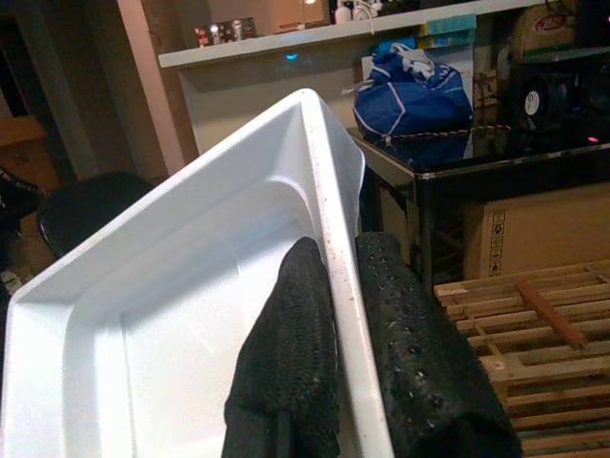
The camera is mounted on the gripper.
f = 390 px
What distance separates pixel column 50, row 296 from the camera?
16.5 centimeters.

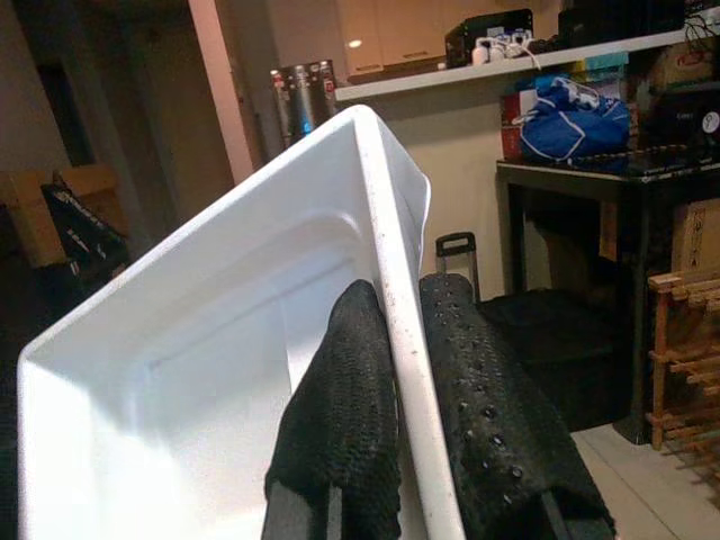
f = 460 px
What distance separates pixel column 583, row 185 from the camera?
109.3 centimeters.

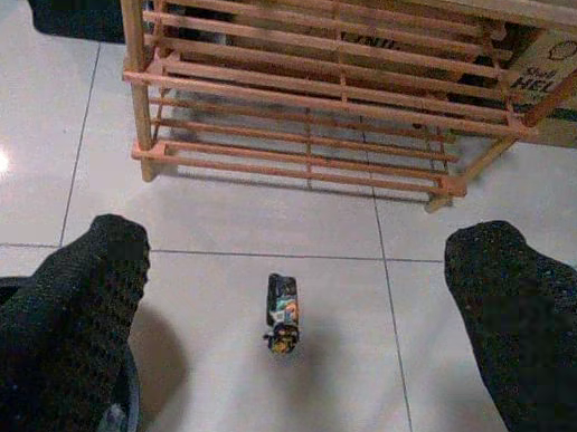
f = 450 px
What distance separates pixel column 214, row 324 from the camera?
68.7 centimeters.

